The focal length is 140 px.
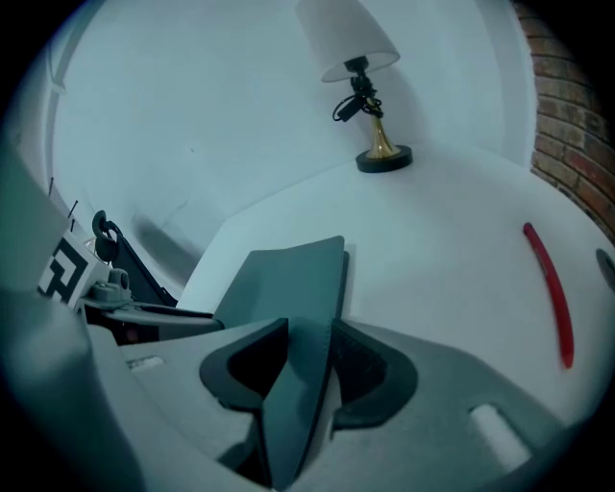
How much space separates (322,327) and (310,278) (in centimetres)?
4.6

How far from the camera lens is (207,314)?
0.152m

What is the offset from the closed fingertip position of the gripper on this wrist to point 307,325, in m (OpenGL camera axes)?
(0.006, -0.014, -0.008)

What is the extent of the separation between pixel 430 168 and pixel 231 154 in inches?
19.63

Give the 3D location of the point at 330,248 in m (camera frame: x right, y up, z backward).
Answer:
(0.022, -0.002, -0.149)

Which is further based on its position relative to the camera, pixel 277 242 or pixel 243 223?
pixel 243 223

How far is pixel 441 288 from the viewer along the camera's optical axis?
9.1 centimetres

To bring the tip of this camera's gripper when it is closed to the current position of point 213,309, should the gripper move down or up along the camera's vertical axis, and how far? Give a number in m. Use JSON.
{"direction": "down", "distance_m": 0.043}

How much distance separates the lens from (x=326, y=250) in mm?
150

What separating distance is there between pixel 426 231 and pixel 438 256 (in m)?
0.036

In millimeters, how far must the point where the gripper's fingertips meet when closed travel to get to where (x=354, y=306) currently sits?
48

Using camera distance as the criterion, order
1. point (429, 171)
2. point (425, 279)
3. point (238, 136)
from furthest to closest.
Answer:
1. point (238, 136)
2. point (429, 171)
3. point (425, 279)

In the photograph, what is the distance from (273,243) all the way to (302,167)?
274mm

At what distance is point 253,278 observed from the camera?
17.0 centimetres

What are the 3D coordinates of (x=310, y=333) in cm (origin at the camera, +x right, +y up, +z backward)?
(0.2, -7.2, -10.9)

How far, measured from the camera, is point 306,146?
35.2 cm

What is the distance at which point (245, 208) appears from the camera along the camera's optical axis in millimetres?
474

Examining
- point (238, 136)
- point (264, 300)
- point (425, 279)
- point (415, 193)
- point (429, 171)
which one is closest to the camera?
point (425, 279)

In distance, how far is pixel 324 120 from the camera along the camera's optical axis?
30.5 cm

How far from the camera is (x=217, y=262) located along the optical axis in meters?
0.286

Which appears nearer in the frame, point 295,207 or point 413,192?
point 413,192

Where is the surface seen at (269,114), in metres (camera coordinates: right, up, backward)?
(-0.101, 0.341, -0.293)

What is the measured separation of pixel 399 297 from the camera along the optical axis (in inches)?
4.12

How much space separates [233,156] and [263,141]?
0.104m

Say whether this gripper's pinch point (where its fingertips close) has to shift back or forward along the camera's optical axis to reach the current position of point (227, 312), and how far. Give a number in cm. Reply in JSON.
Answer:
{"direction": "forward", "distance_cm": 4.4}

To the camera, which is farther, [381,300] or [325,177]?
[325,177]

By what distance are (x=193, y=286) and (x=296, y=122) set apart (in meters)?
0.470
